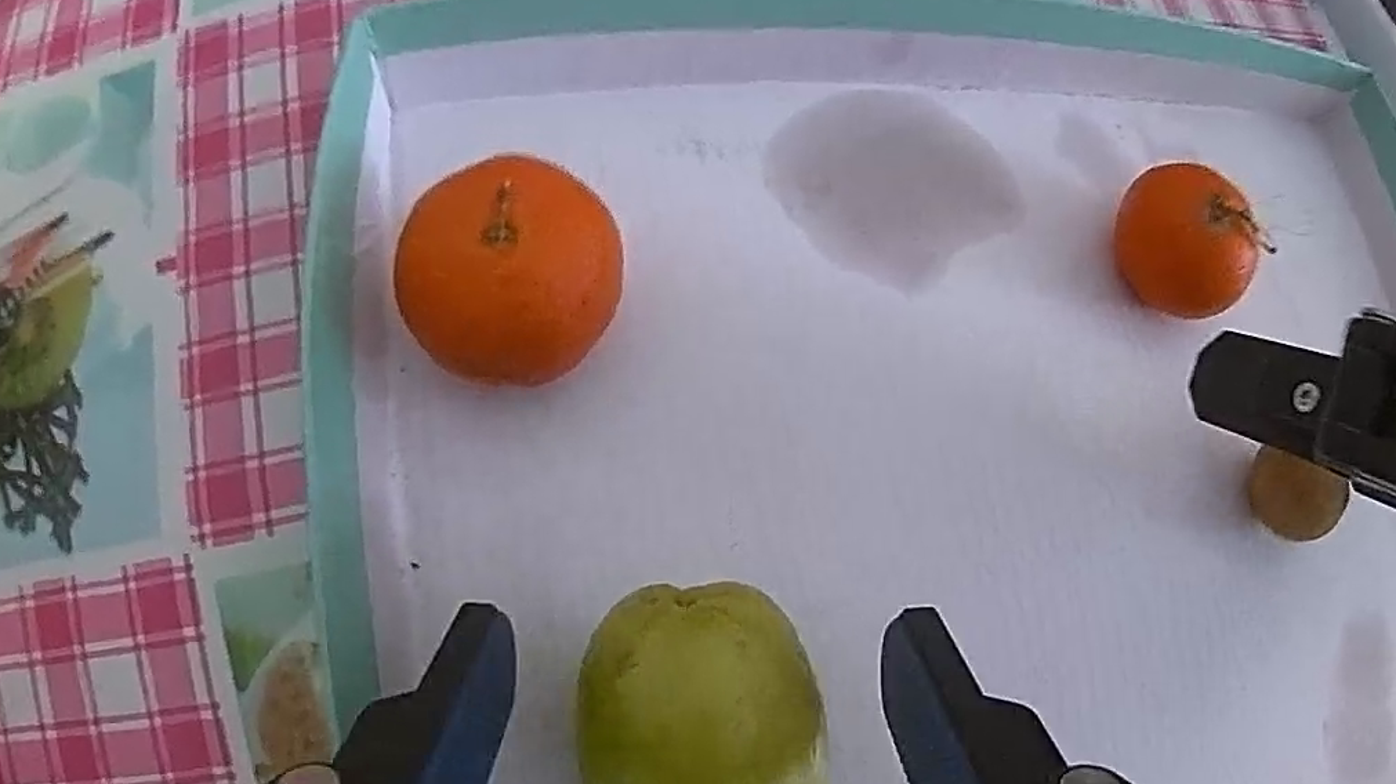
Q1. In the robot's view, is the tangerine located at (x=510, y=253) narrower than 0.02 metres?
(a) No (b) Yes
A1. (a)

Q2. When the white tray located at (x=986, y=446) is moved to the green fruit located at (x=702, y=732), does it go right or left in the photo?
(a) right (b) left
A2. (b)

Q3. In the image, going from the tangerine to the white tray located at (x=986, y=446), is the direction up or down?
(a) up (b) down
A3. (b)

Q4. Which way along the image's horizontal axis does the white tray located at (x=986, y=446) need to go to meet the tangerine? Select left or right.
(a) right (b) left
A4. (b)

Q5. Thinking about the green fruit located at (x=702, y=732), would the white tray located at (x=986, y=446) need to go farther away from the camera or closer to the camera to end up in the same spot?
(a) closer (b) farther
A5. (a)

Q6. Which way in the image, up or down, should the robot move the tangerine to put it at the green fruit located at (x=702, y=732)?
(a) up (b) down
A6. (b)

